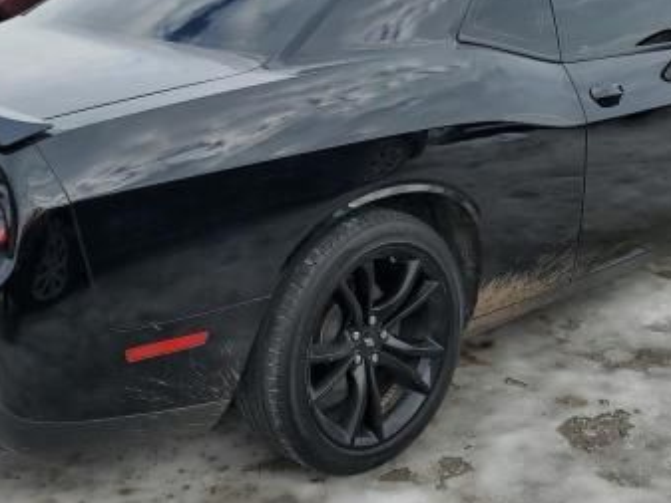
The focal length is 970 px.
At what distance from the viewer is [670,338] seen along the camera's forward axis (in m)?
3.66

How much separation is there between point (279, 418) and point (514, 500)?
0.69 meters

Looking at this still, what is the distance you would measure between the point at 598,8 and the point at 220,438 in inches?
76.2

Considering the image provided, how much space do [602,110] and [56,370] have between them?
196cm

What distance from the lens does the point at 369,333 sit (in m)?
2.69

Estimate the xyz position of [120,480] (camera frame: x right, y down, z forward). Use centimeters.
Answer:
(-60, 64, 274)

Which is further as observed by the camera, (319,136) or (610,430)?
(610,430)

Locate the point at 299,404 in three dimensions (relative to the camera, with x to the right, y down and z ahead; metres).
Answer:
(-0.09, 0.39, 2.53)

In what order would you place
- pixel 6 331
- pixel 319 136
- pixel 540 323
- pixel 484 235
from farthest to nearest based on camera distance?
pixel 540 323 > pixel 484 235 > pixel 319 136 > pixel 6 331

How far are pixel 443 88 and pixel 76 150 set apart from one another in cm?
112

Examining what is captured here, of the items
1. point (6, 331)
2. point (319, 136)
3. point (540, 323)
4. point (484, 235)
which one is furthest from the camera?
point (540, 323)

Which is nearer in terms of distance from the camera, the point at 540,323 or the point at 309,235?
the point at 309,235

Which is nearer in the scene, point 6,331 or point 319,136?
point 6,331

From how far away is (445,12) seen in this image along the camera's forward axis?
2.91m

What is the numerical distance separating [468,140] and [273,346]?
85 cm

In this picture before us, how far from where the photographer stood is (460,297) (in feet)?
9.49

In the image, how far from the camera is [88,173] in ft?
6.82

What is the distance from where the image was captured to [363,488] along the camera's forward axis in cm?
273

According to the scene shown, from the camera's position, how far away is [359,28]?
2.74 m

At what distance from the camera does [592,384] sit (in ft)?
10.9

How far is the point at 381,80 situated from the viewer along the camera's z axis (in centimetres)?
264

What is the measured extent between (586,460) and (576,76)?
3.96 ft

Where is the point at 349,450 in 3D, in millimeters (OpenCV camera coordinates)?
(37, 543, 2706)
